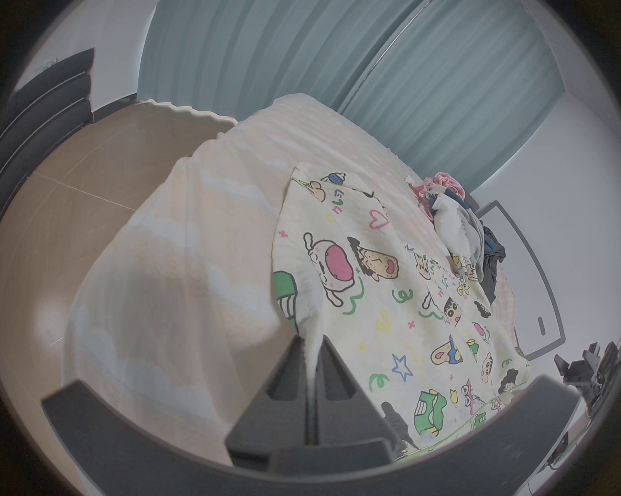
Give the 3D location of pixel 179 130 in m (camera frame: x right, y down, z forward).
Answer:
(-0.800, -0.722, 0.731)

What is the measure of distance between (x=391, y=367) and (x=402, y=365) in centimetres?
1.2

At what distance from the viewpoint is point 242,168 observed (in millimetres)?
146

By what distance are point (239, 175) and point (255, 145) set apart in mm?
81

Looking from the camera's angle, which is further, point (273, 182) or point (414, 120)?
point (414, 120)

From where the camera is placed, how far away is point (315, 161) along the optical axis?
9.21 inches

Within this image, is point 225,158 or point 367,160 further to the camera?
point 367,160

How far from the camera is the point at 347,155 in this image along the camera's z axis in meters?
0.33

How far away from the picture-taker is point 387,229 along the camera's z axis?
0.16 metres

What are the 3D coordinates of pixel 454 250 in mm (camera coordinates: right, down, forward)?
(358, 6, 334)

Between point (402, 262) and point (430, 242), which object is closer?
point (402, 262)

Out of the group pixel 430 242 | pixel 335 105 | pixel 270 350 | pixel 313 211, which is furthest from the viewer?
pixel 335 105

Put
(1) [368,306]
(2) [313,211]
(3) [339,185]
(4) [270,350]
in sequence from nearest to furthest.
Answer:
(4) [270,350]
(1) [368,306]
(2) [313,211]
(3) [339,185]

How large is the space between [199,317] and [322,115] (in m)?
0.70

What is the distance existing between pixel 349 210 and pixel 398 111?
136.1cm

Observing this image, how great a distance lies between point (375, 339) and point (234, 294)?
0.10m

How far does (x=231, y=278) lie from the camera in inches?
3.22

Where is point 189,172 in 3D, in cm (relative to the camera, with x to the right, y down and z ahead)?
(-10.7, -6.7, 12.1)

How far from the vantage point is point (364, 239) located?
0.541 ft

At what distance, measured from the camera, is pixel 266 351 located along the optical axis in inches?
2.91

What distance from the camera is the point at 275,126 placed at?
0.25 metres

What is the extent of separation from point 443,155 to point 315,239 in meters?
1.78

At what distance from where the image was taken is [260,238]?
0.11 meters
